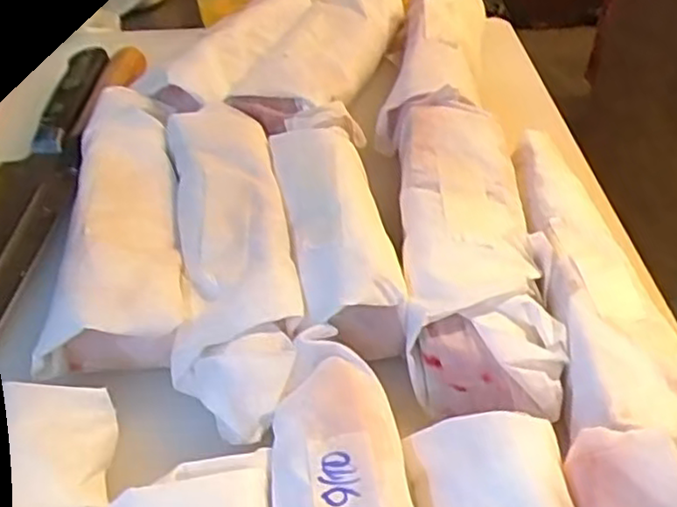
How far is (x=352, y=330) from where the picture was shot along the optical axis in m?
0.311

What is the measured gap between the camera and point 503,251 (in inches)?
12.74

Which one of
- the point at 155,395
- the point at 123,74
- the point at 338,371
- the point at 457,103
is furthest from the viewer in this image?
the point at 123,74

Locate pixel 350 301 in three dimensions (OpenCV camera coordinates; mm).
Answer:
(5, 20, 291)

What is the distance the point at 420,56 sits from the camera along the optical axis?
445 mm

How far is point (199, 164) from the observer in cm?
36.9

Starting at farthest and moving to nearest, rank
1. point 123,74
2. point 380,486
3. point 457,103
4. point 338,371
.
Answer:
point 123,74, point 457,103, point 338,371, point 380,486

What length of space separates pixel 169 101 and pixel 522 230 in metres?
0.225

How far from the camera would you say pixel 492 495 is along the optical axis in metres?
0.231

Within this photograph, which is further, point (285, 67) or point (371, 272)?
point (285, 67)

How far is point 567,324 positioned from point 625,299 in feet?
0.108

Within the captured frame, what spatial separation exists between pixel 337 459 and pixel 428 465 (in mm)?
37

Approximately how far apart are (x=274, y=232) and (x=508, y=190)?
0.123 metres

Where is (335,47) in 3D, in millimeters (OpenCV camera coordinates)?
(-2, -135, 457)

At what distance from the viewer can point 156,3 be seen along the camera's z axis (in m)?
0.664

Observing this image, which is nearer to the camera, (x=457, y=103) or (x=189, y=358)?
(x=189, y=358)

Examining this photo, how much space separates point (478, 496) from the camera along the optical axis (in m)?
0.233

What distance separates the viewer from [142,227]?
0.342 meters

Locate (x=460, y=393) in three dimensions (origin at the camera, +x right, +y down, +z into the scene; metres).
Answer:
(0.051, 0.059, 0.293)

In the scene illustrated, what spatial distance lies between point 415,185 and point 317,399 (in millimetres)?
135

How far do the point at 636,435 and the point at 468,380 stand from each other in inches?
2.84

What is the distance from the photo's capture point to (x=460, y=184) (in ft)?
1.169

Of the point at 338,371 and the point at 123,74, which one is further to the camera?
the point at 123,74
